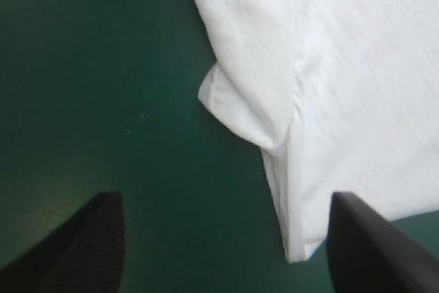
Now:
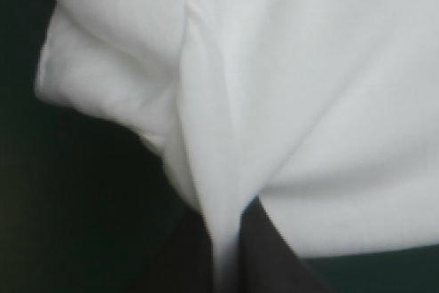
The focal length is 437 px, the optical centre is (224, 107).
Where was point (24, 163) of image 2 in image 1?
[199, 164]
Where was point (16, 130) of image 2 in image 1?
[194, 142]
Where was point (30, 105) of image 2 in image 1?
[203, 124]
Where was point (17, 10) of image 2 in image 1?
[195, 63]
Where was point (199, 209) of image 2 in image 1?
on the gripper
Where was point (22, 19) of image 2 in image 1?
[198, 69]
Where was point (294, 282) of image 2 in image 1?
on the gripper
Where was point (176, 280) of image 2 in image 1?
on the gripper
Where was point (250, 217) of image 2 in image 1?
on the gripper
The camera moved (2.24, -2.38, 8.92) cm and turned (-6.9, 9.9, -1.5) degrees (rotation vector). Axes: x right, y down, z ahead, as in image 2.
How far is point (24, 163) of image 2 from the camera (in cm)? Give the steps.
Same point in image 1: (199, 164)
Lens distortion: small
With the camera's turn undone = (199, 164) rotated by (6.9, -9.9, 1.5) degrees = (121, 110)
Parallax in x = 121 - 24 = 97 px
Pixels from centre = 121 - 224 = -103 px
Depth = (focal length × move right - pixels from centre × move ahead) / parallax = (437 × 2.24 - (-103) × 8.92) / 97 = (978.88 - (-918.76)) / 97 = 1897.64 / 97 = 19.6 cm
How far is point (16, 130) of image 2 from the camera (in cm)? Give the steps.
Same point in image 1: (194, 142)
Lens distortion: small
With the camera's turn undone = (194, 142) rotated by (6.9, -9.9, 1.5) degrees = (116, 88)
Parallax in x = 116 - 16 = 100 px
Pixels from centre = 116 - 224 = -108 px
Depth = (focal length × move right - pixels from centre × move ahead) / parallax = (437 × 2.24 - (-108) × 8.92) / 100 = (978.88 - (-963.36)) / 100 = 1942.24 / 100 = 19.4 cm
